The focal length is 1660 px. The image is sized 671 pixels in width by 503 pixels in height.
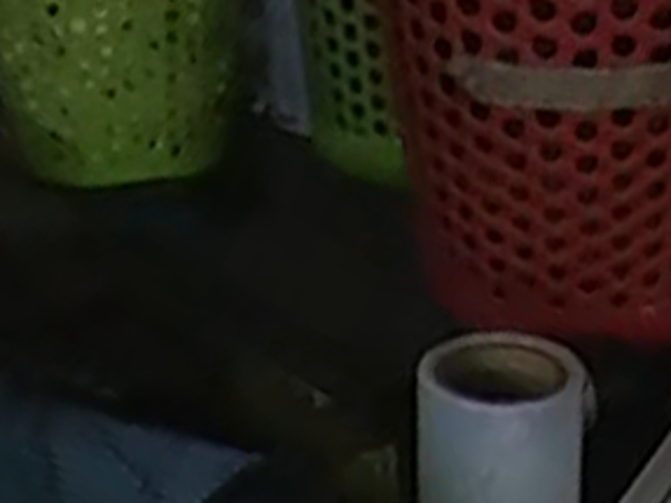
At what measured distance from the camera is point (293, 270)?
114.8 centimetres

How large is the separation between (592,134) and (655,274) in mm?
98

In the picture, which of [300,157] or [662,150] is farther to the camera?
[300,157]

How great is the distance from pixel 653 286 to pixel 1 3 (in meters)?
0.522

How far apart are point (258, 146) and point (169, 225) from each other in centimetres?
9.7

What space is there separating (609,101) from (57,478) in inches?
14.55

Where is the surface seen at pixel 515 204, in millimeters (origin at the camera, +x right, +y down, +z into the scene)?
(98, -25, 898)

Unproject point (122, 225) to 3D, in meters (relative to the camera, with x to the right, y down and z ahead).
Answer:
(-0.151, -0.018, 1.191)

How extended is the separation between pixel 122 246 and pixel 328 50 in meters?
0.198

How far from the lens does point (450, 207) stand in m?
0.919

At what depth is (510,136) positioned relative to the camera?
880 millimetres

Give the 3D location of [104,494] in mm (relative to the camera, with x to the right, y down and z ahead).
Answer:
(-85, 89, 616)

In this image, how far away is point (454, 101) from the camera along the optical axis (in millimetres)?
894

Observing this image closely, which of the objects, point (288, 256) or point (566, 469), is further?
point (288, 256)

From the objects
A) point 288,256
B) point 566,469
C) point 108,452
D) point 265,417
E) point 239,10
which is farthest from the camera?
point 239,10

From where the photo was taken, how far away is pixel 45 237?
115.6cm

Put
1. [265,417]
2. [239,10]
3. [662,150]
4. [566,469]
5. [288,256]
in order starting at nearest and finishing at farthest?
[566,469] < [265,417] < [662,150] < [288,256] < [239,10]

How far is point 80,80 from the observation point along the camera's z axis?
1183 mm

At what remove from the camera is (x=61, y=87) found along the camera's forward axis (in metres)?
1.191

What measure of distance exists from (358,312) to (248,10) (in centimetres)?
38.7

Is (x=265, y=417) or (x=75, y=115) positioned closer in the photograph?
(x=265, y=417)

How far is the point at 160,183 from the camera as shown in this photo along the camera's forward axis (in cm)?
122.4

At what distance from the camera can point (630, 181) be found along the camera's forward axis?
87.8cm
